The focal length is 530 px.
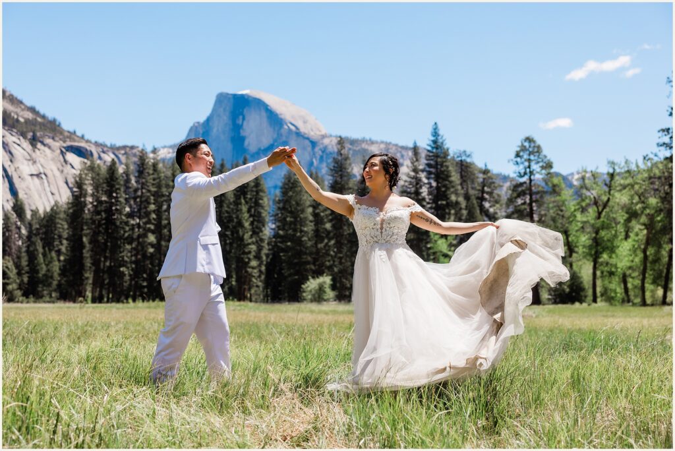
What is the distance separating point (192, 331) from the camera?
18.2ft

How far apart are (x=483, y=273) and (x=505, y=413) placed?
5.03 feet

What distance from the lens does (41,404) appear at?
4.03 metres

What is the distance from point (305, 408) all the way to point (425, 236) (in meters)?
48.2

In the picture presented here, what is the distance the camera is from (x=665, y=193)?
3516cm

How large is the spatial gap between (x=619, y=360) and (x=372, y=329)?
11.2 feet

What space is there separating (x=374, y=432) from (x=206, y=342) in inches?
95.1

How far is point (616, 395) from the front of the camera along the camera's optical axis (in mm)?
5086

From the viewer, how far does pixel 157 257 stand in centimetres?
6400

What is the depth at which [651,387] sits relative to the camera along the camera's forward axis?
5.30 m

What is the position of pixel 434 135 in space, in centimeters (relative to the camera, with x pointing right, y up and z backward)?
(1009, 933, -5525)

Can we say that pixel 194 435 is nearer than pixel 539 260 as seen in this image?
Yes

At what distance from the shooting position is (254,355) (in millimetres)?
6926

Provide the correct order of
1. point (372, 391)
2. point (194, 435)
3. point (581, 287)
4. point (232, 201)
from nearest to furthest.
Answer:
point (194, 435), point (372, 391), point (581, 287), point (232, 201)

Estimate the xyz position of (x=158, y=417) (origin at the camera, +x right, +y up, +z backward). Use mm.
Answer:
(-1360, -1460, -4047)

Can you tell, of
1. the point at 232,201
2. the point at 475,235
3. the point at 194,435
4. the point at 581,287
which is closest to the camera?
the point at 194,435

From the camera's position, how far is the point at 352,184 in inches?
2360

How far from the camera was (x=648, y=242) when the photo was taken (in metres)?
40.9

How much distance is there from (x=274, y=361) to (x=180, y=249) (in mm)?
1830

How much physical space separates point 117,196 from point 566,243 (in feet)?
155

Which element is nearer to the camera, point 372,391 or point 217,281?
point 372,391

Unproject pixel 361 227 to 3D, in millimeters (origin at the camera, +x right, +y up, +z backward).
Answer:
(263, -25, -5816)

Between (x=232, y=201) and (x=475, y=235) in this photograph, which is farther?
(x=232, y=201)
